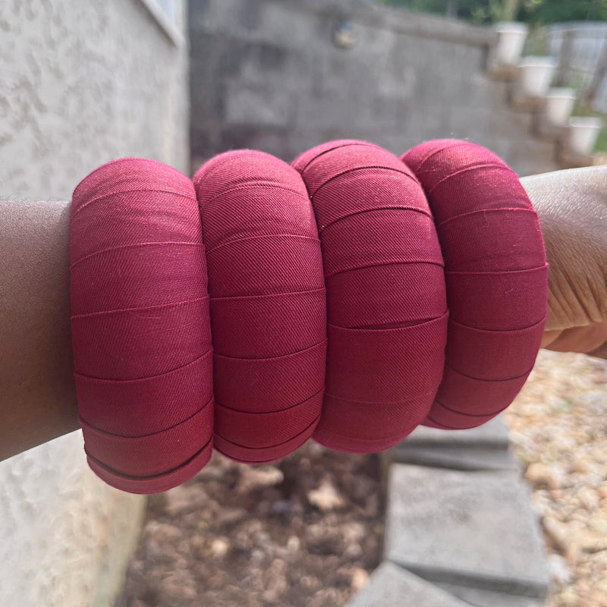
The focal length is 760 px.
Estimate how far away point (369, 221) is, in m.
0.627
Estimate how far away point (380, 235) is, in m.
0.624
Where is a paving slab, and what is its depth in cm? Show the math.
Location: (466, 529)
Opposite edges: (388, 495), (546, 567)
Size in pixels = sqrt((546 - 388)^2 + (567 - 495)^2) = 174 px
Physical size ≈ 24.0 cm
Depth = focal length * physical size / size in pixels = 760 * 24.0 / 174 = 104.8 cm
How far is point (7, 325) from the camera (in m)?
0.603
